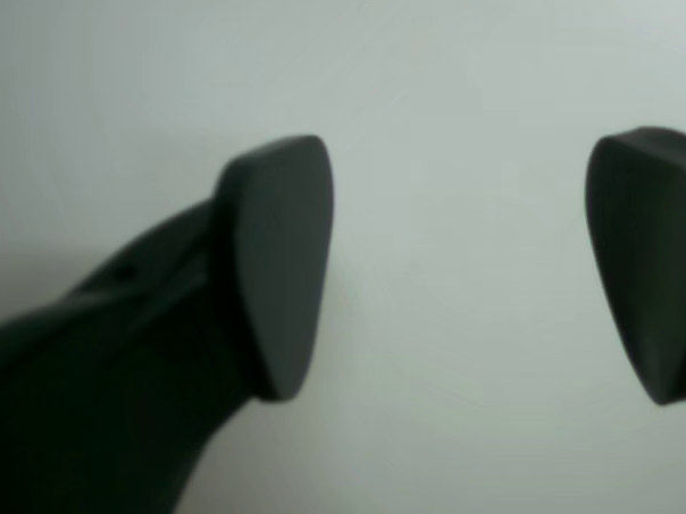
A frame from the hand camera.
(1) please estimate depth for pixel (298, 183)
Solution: About 0.107 m
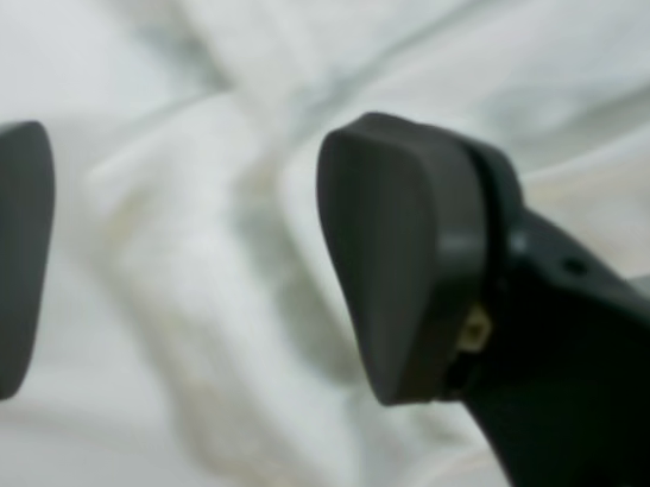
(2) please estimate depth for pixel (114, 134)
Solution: About 0.183 m
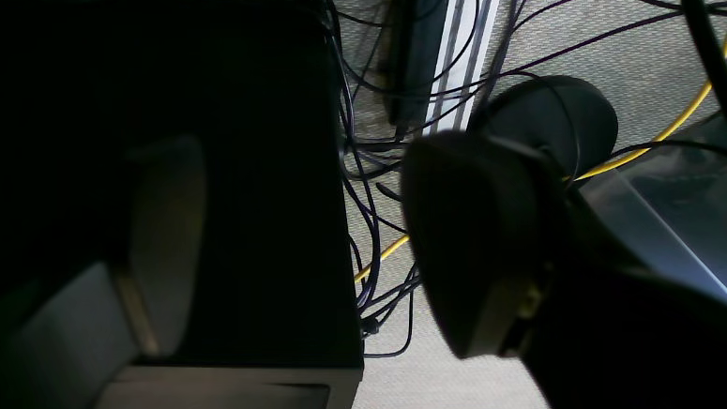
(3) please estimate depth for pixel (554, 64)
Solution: About 0.671 m
